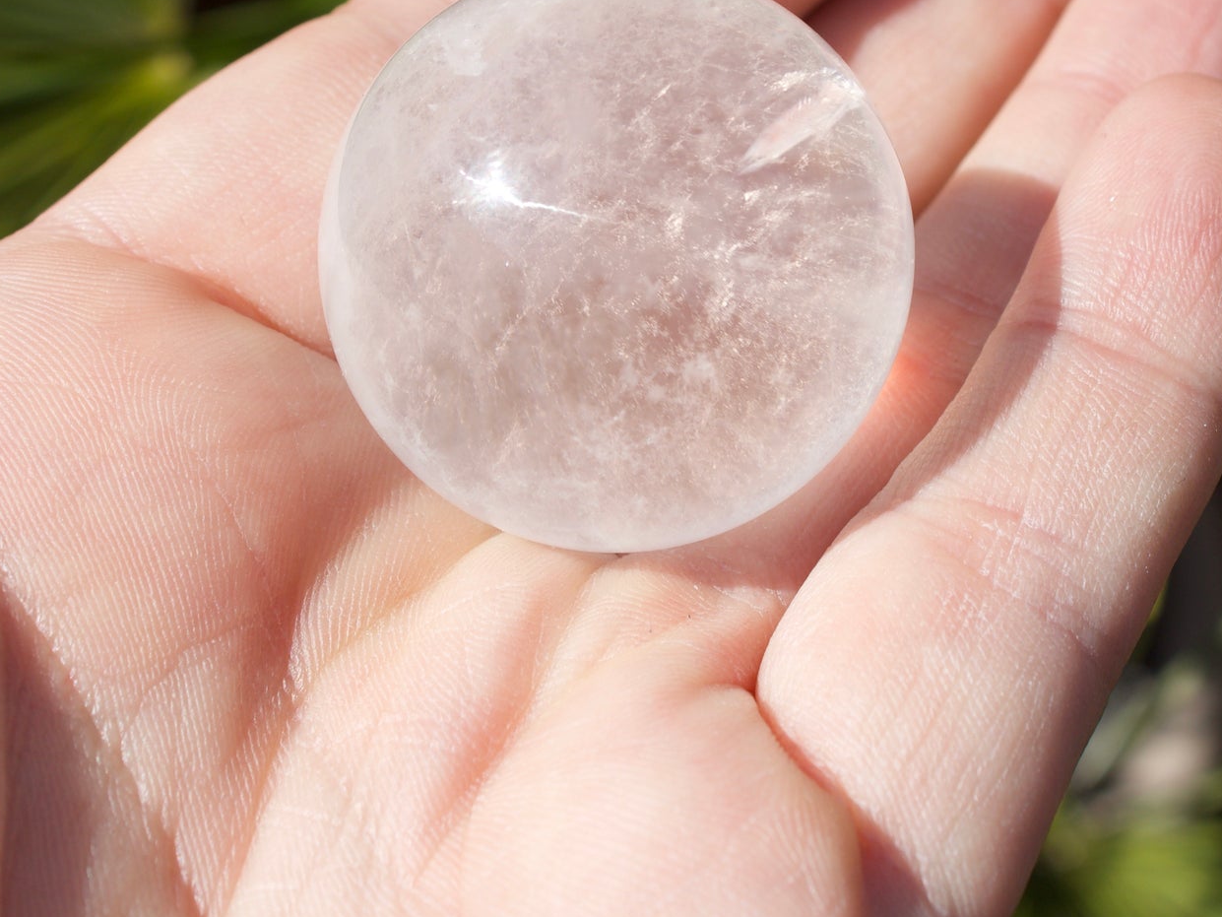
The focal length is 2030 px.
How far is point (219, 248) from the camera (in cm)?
17.2
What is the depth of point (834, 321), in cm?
14.8
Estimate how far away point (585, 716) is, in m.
0.144
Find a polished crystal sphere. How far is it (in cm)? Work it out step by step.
Location: (615, 253)
Opposite edges: (321, 275), (910, 231)
Size in the image = √((910 - 321)² + (275 - 231)²) = 591 px
Real size ≈ 4.3 cm
Depth = focal length · real size / size in the image = 2030 · 4.3 / 591 = 14.8 cm
